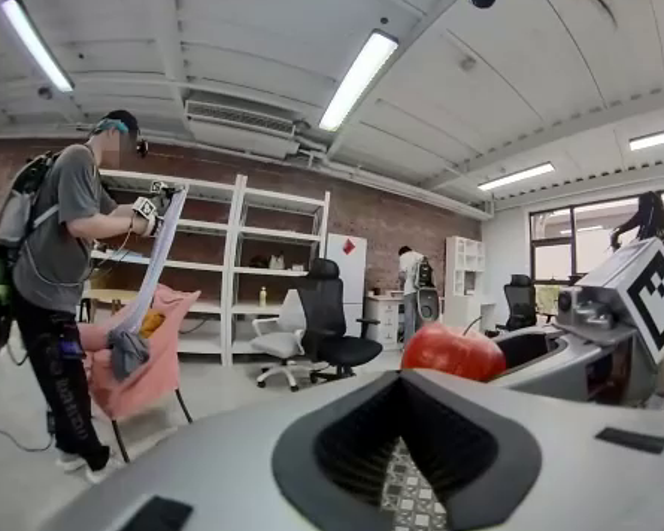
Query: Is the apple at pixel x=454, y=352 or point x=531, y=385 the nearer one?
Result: Point x=531, y=385.
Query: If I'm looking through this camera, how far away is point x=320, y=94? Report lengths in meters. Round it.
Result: 1.9 meters.
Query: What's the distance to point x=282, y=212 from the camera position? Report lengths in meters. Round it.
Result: 2.8 meters.
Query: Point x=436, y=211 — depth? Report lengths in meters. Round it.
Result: 3.5 meters.
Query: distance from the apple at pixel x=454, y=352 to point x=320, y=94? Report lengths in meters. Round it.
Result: 2.4 meters.
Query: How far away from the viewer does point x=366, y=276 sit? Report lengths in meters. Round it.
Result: 3.1 meters.
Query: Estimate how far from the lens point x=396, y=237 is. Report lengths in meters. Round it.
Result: 3.2 meters.
